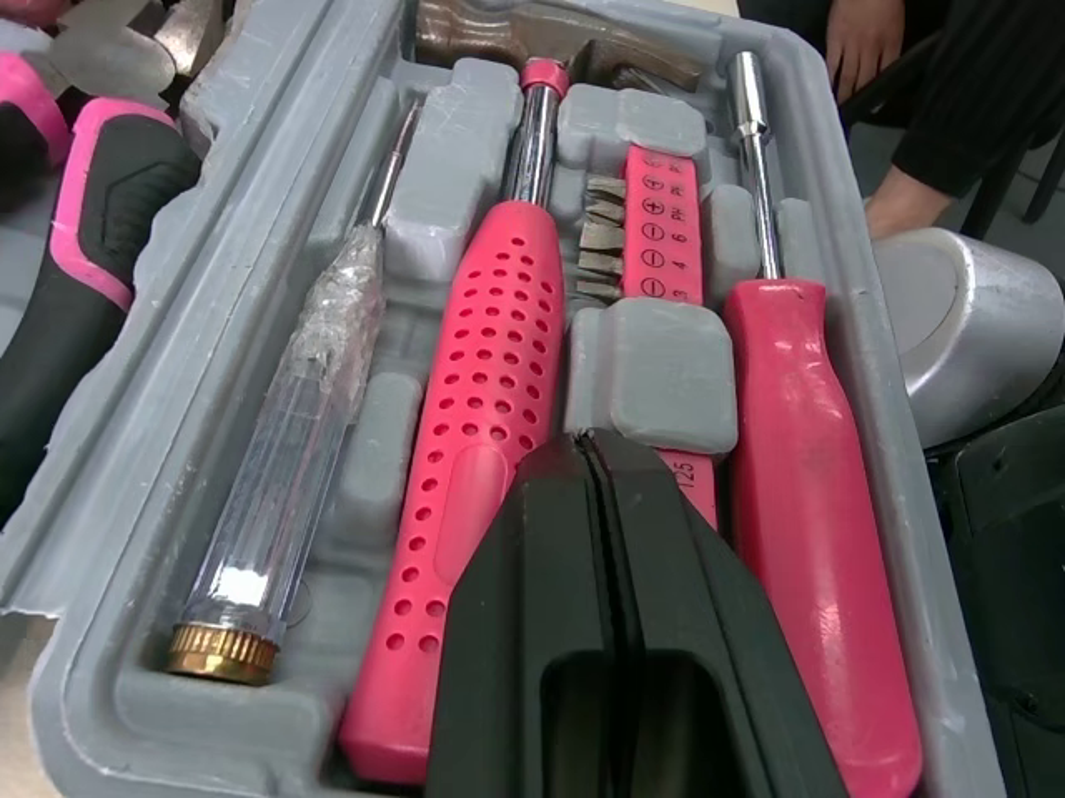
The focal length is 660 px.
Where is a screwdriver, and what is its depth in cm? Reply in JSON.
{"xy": [804, 524], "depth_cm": 9.5}
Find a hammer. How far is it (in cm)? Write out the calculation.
Pixel: (596, 50)
Opposite edges: (417, 25), (693, 59)
Apparent size = sqrt((693 - 417)^2 + (59 - 25)^2) = 278 px
Actual size: about 7.0 cm
Distance from the camera = focal length * actual size / apparent size = 660 * 7.0 / 278 = 16.6 cm
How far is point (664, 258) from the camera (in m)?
0.122
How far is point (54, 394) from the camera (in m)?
0.095
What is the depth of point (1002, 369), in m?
0.244
